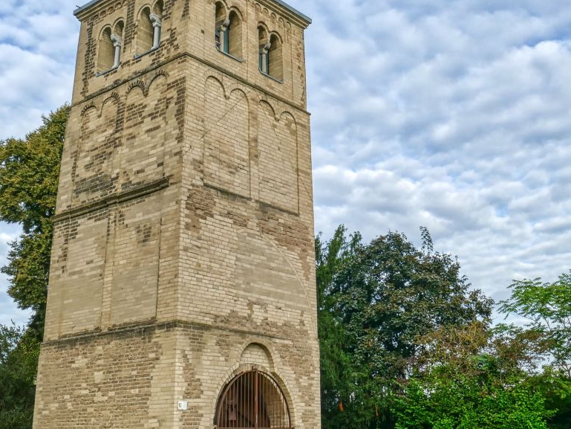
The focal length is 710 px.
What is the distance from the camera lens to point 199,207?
1745 cm

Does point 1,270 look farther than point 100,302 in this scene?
Yes

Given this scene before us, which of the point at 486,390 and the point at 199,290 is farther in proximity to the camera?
the point at 486,390

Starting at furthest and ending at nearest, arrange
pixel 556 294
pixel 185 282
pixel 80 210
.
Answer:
pixel 556 294, pixel 80 210, pixel 185 282

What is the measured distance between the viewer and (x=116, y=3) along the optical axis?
21.6 m

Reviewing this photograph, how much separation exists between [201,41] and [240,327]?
25.1ft

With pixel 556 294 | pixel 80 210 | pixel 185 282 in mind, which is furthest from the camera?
pixel 556 294

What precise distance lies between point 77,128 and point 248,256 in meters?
6.70

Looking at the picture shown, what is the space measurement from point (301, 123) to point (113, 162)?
18.6 feet

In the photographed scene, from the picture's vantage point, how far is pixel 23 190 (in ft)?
78.6

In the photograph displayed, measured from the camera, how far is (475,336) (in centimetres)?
2286

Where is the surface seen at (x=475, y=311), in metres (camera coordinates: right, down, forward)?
(7.39, 3.74, 27.55)

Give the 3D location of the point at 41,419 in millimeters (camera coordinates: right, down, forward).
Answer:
(-6142, 5161, 18568)

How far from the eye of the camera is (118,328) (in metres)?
17.3

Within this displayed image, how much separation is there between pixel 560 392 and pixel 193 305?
12239 mm

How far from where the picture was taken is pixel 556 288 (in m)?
23.4

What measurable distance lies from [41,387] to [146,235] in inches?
199

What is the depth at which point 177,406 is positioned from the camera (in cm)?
1558

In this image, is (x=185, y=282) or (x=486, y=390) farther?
(x=486, y=390)

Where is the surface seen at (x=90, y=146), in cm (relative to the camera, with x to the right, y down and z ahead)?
(-551, -193, 2032)

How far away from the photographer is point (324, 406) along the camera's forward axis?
24.7 meters

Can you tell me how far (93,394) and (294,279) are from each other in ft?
19.1

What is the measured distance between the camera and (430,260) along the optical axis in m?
28.4
